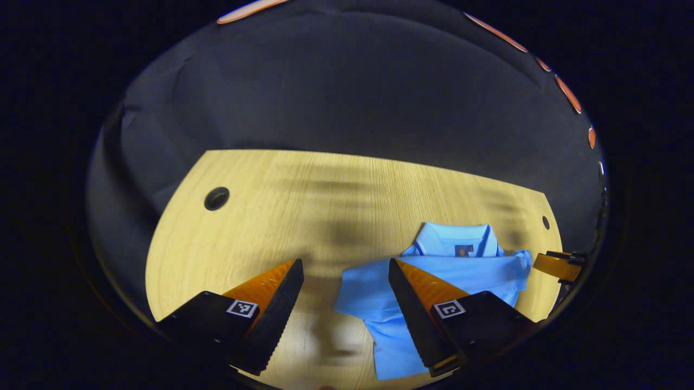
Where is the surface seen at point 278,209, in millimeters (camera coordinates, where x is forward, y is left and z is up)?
(267, 112, -18)

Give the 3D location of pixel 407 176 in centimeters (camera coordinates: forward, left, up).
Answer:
(31.1, -11.3, 5.0)

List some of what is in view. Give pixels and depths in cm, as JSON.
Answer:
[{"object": "light blue short-sleeved polo shirt", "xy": [460, 274], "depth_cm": 19.2}, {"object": "pale wood-grain bench", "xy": [270, 216], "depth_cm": 25.7}]

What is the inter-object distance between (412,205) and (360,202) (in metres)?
0.088

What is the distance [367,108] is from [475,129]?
19.8 cm

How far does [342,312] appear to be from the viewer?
0.177 meters

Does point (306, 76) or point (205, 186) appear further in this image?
point (205, 186)

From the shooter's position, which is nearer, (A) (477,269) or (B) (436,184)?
(A) (477,269)

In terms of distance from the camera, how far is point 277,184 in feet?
0.975

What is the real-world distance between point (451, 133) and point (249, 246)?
39.6 cm

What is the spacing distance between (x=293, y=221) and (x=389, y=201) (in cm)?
15.7

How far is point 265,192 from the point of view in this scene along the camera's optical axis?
0.935 ft

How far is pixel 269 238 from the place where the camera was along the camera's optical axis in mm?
234

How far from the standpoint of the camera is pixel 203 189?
10.98 inches

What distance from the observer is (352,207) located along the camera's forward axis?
0.894ft

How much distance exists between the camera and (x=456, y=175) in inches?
12.58

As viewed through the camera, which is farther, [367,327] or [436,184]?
[436,184]

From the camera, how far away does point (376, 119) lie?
0.827ft
